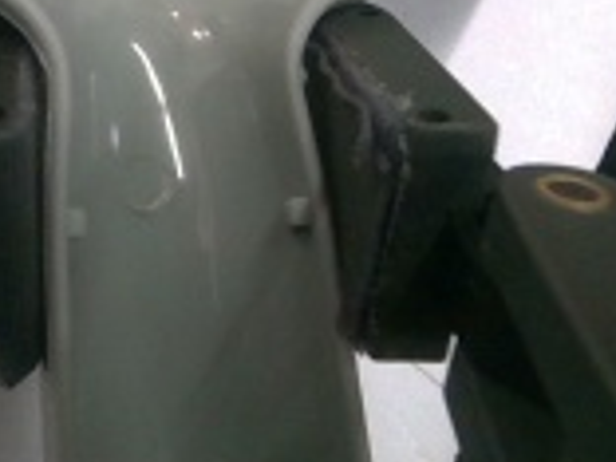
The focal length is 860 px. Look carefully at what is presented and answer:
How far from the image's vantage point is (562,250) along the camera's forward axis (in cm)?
7.7

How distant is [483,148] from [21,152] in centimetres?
4.3

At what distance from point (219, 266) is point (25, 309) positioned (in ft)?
0.07

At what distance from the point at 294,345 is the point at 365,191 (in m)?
0.02

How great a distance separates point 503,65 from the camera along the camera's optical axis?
14.7cm

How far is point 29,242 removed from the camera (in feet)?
0.26

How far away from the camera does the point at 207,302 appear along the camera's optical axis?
0.289ft

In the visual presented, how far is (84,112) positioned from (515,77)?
0.08 meters

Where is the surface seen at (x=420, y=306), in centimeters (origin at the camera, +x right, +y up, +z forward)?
(1.1, -0.7, 9.1)

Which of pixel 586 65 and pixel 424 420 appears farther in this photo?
pixel 586 65

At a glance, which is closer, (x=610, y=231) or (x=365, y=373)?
(x=610, y=231)

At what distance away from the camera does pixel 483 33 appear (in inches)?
5.74

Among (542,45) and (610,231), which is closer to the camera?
(610,231)

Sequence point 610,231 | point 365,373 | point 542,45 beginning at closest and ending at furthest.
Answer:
point 610,231 < point 365,373 < point 542,45

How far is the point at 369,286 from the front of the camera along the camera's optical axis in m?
0.09

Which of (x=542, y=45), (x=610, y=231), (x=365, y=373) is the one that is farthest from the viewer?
(x=542, y=45)

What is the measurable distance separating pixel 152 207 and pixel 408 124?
0.03 m

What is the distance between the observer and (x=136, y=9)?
0.315 feet

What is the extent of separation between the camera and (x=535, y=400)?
0.254 feet

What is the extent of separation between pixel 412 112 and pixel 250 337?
0.089 ft

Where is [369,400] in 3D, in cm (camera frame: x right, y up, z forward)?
(0.8, -2.3, 12.6)

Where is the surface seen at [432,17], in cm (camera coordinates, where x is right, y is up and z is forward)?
(1.9, 3.4, 14.1)

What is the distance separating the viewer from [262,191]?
0.303ft
